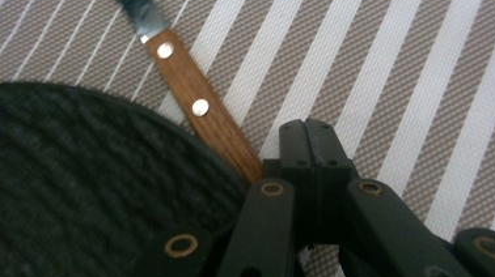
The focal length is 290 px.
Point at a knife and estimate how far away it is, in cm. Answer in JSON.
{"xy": [190, 93], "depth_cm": 10.5}
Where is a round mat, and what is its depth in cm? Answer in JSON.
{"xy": [98, 186], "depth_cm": 9.8}
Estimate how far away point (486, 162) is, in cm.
10.8
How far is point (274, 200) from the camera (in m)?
0.065
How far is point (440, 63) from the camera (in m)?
0.114
